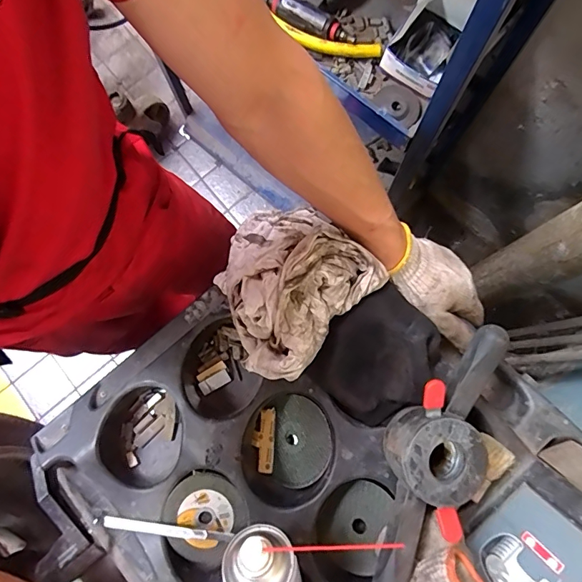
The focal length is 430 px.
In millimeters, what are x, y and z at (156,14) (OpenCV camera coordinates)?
(-79, -162, 250)

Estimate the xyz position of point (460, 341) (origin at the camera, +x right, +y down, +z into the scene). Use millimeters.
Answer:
(202, 60, 509)

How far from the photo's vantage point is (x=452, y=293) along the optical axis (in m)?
0.48

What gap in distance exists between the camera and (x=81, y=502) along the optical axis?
0.55 m

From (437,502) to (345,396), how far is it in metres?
0.13

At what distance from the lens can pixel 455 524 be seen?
0.41 meters

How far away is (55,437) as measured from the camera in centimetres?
52.8

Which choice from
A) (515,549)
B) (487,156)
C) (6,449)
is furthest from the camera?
(487,156)

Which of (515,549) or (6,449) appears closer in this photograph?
(515,549)

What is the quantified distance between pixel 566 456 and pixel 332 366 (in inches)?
10.68

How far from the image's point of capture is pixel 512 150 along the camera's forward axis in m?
1.04

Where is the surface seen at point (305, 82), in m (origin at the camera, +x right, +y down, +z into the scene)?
(0.011, -0.157, 0.321)

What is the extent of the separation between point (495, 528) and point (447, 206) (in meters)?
1.16

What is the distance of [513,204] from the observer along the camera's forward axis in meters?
1.21

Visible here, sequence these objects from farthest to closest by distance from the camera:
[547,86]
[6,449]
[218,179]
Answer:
[218,179], [547,86], [6,449]

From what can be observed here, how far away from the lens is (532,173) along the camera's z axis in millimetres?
1061

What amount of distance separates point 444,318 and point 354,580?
0.30 m

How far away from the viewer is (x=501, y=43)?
0.80m

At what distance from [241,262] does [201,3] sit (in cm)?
29.7

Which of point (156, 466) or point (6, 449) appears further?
point (6, 449)

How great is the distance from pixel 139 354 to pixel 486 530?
0.44 metres

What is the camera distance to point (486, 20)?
436 mm

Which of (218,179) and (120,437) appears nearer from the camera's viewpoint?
(120,437)
